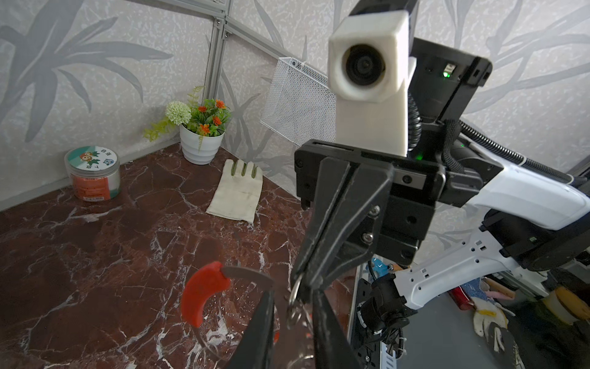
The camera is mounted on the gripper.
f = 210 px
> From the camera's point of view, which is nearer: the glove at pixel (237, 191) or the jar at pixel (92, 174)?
the jar
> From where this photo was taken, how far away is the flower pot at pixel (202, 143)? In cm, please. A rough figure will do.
60 cm
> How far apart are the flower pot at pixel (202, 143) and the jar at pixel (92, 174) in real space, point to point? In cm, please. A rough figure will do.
25 cm
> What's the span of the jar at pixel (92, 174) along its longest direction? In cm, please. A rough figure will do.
11 cm
